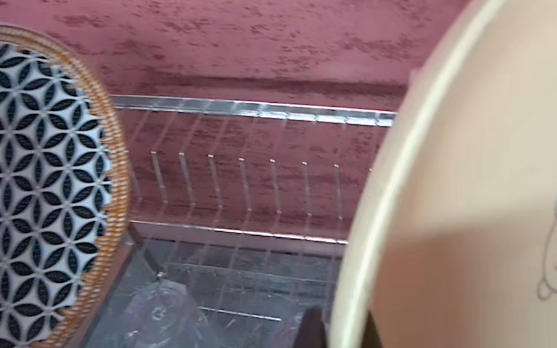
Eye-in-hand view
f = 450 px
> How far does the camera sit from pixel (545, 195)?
Its depth is about 12.1 cm.
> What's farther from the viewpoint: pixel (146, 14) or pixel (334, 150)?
Pixel (334, 150) is further.
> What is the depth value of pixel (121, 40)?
Pixel (121, 40) sits about 48.3 cm away.
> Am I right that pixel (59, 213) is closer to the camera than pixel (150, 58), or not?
Yes
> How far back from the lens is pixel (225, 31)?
Depth: 44.0 cm.
